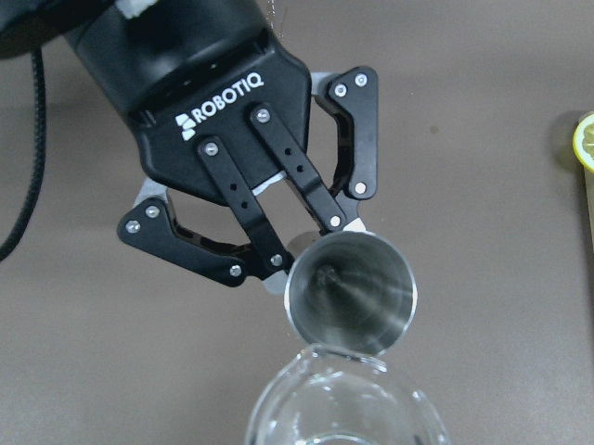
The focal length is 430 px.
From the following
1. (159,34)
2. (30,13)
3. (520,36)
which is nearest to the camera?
(30,13)

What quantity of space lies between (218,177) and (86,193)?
233 mm

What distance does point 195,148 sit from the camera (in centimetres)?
18.0

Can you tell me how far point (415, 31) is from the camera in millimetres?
388

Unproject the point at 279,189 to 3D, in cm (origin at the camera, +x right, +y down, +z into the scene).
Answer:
(-1.6, -2.7, 36.5)

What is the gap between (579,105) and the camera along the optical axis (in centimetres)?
38.1

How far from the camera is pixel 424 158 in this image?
37.2 centimetres

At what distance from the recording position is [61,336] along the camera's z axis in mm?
344

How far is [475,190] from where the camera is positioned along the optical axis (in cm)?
36.8

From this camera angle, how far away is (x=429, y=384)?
0.345m

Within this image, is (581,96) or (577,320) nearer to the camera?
(577,320)

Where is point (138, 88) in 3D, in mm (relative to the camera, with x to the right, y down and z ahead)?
(-58, -49, 157)

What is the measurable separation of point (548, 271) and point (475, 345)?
0.292 ft

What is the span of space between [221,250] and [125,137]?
225 millimetres

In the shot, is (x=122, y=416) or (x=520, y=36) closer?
(x=122, y=416)

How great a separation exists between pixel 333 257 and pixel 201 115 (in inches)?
3.29

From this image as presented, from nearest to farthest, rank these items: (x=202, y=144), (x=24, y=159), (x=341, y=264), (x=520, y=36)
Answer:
(x=202, y=144) < (x=341, y=264) < (x=24, y=159) < (x=520, y=36)

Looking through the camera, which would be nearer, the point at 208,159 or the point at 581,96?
the point at 208,159

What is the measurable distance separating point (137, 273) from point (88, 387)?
9.6 cm

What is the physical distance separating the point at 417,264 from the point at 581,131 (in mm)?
176

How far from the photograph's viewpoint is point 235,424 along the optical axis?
33.8 cm

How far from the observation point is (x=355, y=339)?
0.533 feet

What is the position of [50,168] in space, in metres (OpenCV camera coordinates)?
(-0.210, -0.045, 0.363)
